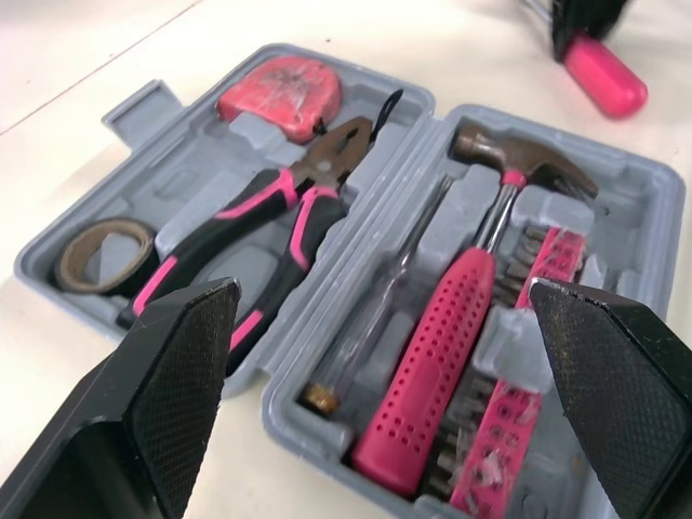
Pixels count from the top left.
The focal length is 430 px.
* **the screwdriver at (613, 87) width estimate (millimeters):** 27
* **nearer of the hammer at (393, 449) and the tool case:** hammer
